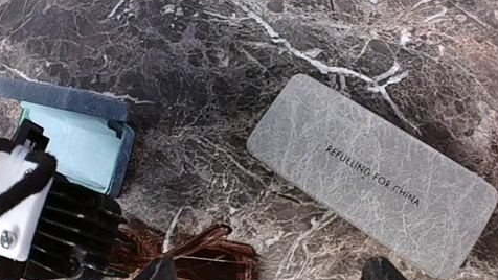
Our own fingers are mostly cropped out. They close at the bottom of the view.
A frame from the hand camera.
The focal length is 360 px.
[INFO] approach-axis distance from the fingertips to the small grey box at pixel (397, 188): 3.7 in.
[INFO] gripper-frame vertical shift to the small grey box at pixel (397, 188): Down: 1.9 in.
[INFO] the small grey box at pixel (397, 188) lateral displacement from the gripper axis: Right: 3.0 in.
